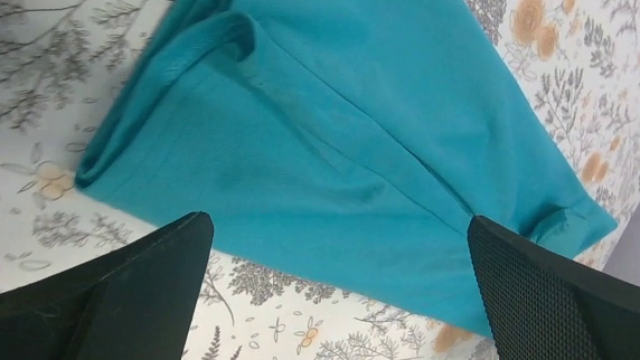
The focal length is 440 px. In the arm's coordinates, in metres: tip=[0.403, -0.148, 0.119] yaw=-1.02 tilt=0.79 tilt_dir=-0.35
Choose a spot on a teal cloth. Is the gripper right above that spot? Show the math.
Teal cloth: at (320, 98)
Going straight down, the gripper lands at: (221, 146)
Error right in the image: about 0.057 m
Error up in the image: about 0.016 m
Image right, in the arm's axes = (cos(yaw), sin(yaw)) = (cos(-1.02), sin(-1.02)) = (0.523, -0.852)
Image up, in the arm's axes = (-sin(yaw), cos(yaw)) = (0.852, 0.523)
Move = error right * image right + error up * image up = 0.057 * (0.523, -0.852) + 0.016 * (0.852, 0.523) = (0.043, -0.040) m
Goal = tip + move = (0.403, -0.148) + (0.043, -0.040) = (0.446, -0.188) m
Length of the move = sqrt(0.043^2 + (-0.040)^2) = 0.059 m
Lined up (within 0.02 m)? 0.059 >= 0.02, so no
